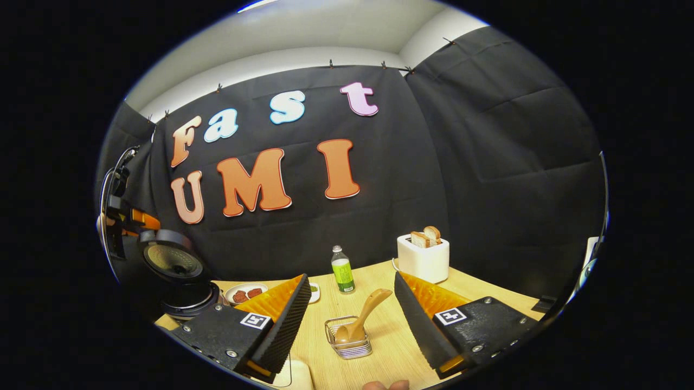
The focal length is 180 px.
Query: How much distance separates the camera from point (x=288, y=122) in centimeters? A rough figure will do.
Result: 73 centimetres
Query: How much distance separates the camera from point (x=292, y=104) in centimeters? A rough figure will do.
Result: 73 centimetres
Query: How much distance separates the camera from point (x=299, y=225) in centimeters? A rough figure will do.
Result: 75 centimetres
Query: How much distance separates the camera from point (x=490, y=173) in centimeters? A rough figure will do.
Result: 58 centimetres
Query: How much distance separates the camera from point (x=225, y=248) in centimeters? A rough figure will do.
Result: 69 centimetres
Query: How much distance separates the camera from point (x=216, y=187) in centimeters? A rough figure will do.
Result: 67 centimetres
